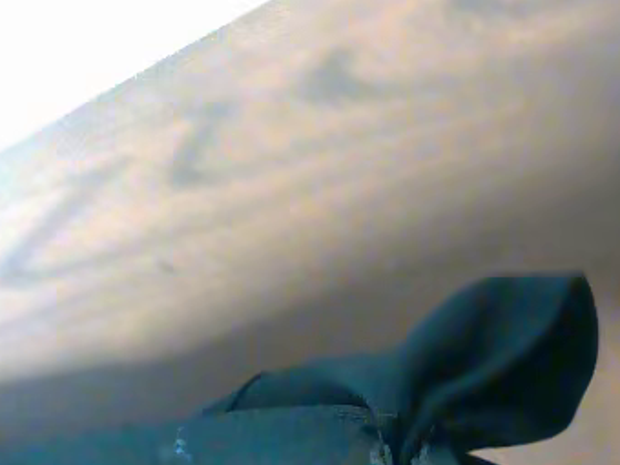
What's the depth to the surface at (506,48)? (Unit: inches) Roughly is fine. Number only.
10
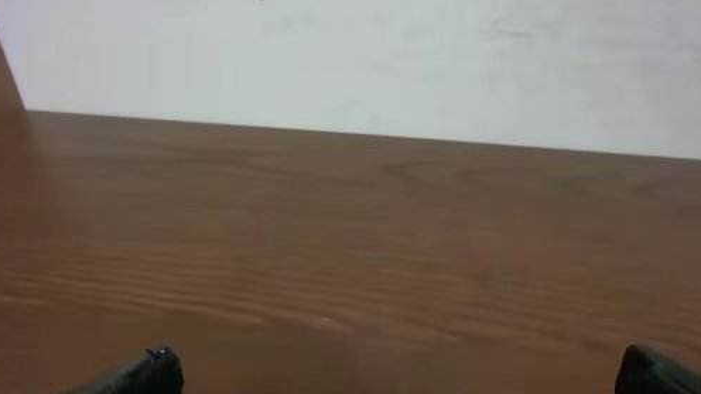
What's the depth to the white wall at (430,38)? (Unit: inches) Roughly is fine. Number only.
22
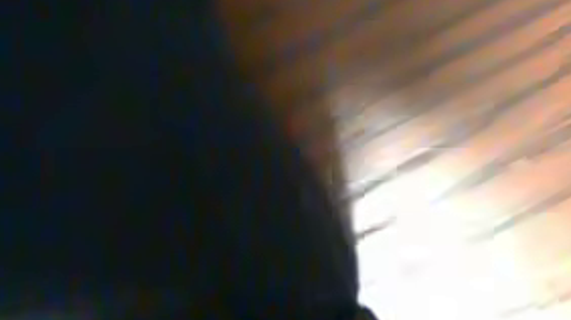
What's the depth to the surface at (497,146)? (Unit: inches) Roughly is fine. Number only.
4
